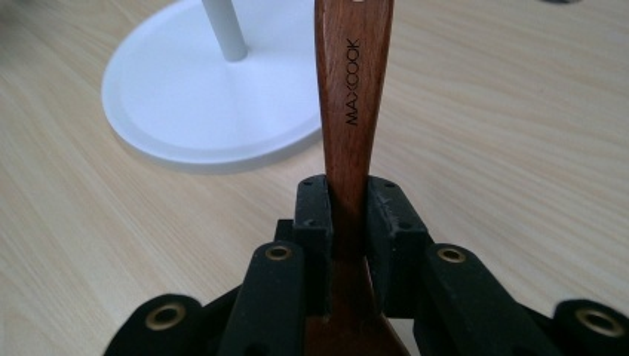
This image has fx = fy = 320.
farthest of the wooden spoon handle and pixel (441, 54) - Pixel (441, 54)
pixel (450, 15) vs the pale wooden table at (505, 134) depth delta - 66 mm
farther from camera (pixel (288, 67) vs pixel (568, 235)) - Pixel (288, 67)
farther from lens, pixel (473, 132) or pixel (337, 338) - Pixel (473, 132)
